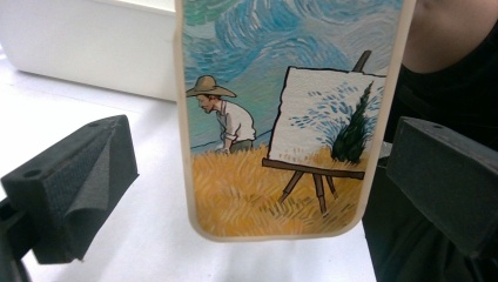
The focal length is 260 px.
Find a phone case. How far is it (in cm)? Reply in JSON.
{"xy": [288, 64], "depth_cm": 8.5}
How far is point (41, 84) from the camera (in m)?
0.272
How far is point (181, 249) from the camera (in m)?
0.154
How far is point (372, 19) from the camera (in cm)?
8.0
